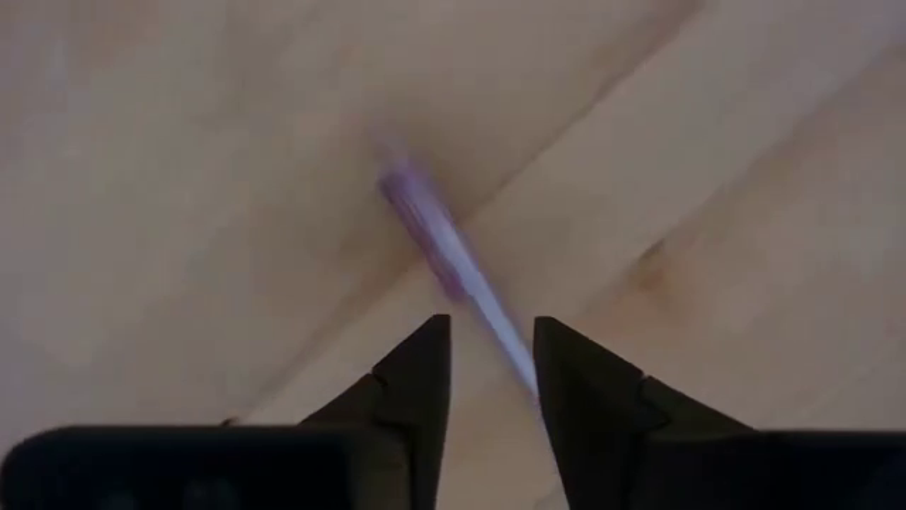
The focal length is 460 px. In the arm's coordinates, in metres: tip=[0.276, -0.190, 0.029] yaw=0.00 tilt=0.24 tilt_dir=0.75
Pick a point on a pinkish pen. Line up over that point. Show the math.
Pinkish pen: pixel (446, 272)
Going straight down, the gripper lands at: (467, 297)
Offset right in the image: about -0.006 m
Offset up in the image: about 0.009 m
Image right, in the arm's axes = (cos(yaw), sin(yaw)) = (cos(0.00), sin(0.00)) = (1.000, 0.000)
Image up, in the arm's axes = (-sin(yaw), cos(yaw)) = (0.000, 1.000)
Move = offset right * image right + offset up * image up = -0.006 * (1.000, 0.000) + 0.009 * (0.000, 1.000) = (-0.006, 0.009) m
New position = tip + move = (0.276, -0.190) + (-0.006, 0.009) = (0.270, -0.181) m
Distance to move = sqrt((-0.006)^2 + 0.009^2) = 0.011 m
Lined up to begin with (within 0.02 m)? 0.011 < 0.02, so yes
